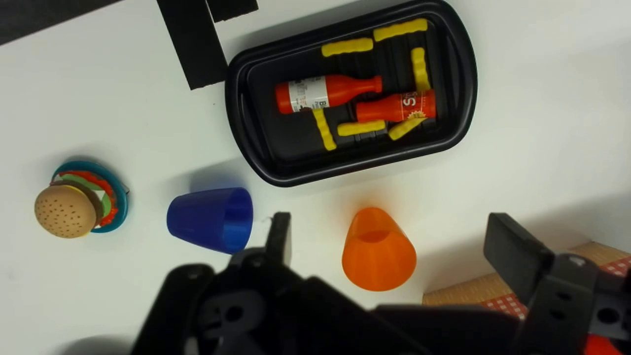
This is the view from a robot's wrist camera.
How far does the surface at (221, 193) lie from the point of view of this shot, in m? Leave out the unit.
0.400
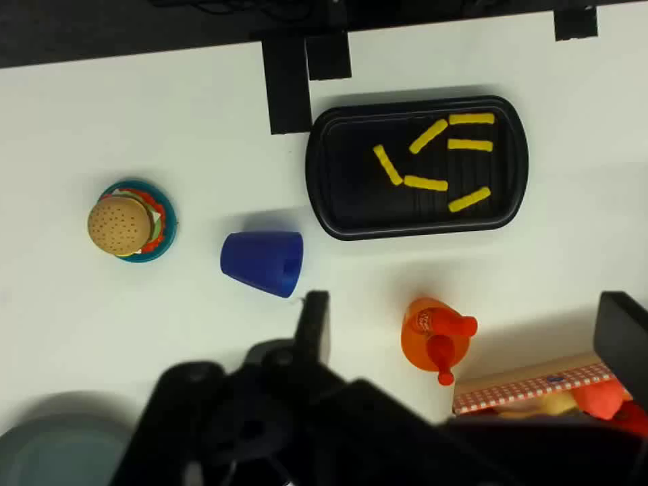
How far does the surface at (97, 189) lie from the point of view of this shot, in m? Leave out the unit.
0.618
